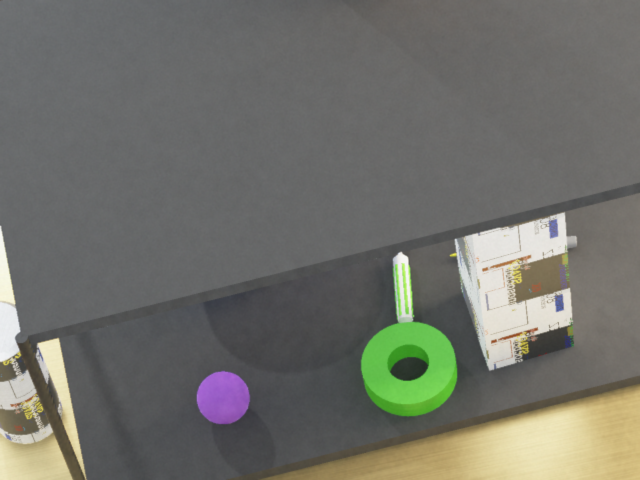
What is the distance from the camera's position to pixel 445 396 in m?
2.068

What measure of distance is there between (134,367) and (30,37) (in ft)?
0.963

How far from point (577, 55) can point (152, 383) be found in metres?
0.440

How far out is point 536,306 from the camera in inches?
79.60

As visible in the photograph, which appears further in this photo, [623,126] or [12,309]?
[12,309]

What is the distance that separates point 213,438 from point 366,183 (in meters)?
0.303

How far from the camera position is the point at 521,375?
2077mm

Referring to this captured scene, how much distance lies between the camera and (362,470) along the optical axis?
6.769ft

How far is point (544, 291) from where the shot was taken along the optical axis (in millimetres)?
2007

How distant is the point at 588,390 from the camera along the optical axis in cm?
206.7

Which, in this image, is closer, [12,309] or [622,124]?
[622,124]

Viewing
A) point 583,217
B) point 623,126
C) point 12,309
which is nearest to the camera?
point 623,126

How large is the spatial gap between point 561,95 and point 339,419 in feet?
1.100

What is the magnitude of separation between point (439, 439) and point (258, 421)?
0.138 meters

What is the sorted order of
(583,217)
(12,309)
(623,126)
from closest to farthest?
(623,126) < (12,309) < (583,217)

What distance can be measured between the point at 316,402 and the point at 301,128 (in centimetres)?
27.3

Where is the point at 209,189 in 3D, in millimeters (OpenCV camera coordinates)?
(-76, -35, 1882)

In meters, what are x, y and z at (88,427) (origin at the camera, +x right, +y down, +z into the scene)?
(-0.177, 0.144, 2.096)

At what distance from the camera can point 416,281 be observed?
2.132 meters

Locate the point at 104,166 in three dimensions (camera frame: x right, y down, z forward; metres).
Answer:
(-0.150, -0.051, 1.903)

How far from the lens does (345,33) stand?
76.40 inches

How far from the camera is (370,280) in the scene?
2.137m

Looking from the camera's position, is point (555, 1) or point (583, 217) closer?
point (555, 1)
